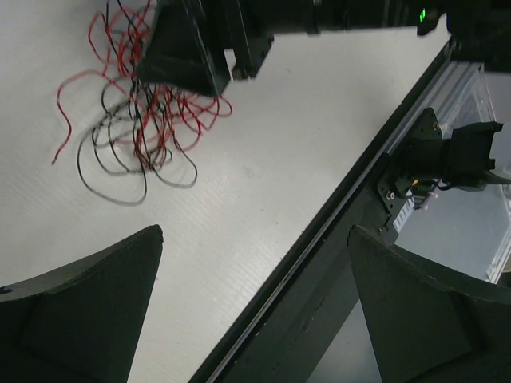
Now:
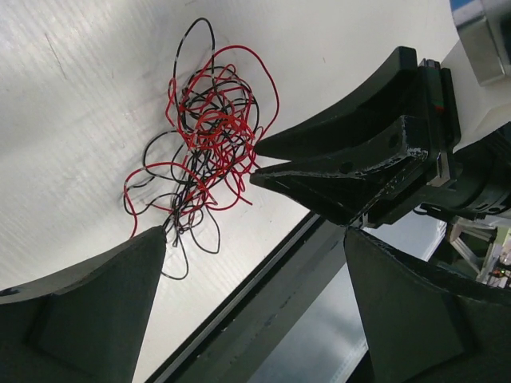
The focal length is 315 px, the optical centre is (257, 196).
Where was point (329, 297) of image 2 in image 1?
hidden
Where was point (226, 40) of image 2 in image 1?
hidden
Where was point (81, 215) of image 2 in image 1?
[97, 233]
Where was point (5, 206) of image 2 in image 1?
[39, 231]
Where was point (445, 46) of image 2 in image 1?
hidden
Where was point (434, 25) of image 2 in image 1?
hidden
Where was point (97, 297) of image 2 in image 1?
on the gripper
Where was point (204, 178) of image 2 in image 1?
moved
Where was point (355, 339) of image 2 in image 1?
hidden
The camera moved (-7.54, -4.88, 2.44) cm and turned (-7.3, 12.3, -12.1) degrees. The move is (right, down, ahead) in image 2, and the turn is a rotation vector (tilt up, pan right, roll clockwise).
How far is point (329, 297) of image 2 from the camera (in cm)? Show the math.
In image 1: hidden, so can't triangulate
Estimated depth ≈ 53.7 cm
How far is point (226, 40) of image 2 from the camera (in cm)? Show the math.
In image 1: hidden, so can't triangulate
Estimated depth ≈ 24.2 cm
